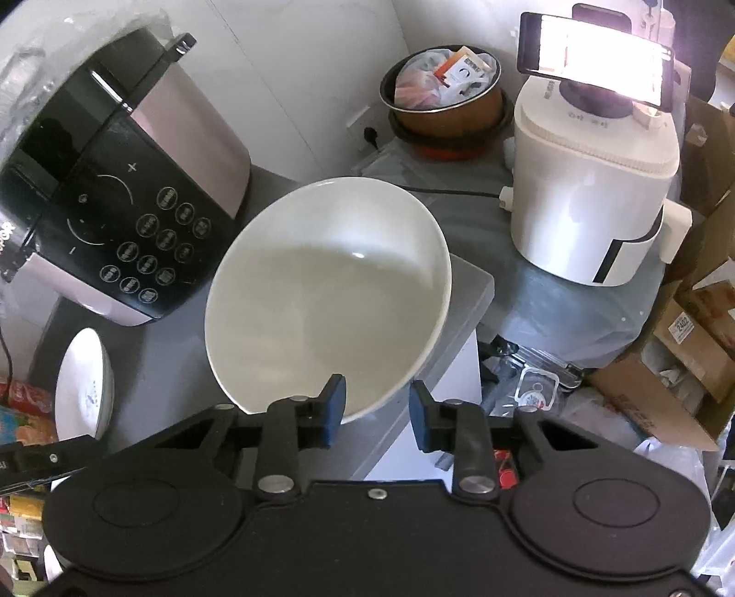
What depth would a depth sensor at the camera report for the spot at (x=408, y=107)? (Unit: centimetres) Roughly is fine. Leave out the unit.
55
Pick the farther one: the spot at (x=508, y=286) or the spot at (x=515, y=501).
spot at (x=508, y=286)
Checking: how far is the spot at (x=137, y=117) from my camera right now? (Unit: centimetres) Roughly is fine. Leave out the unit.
18
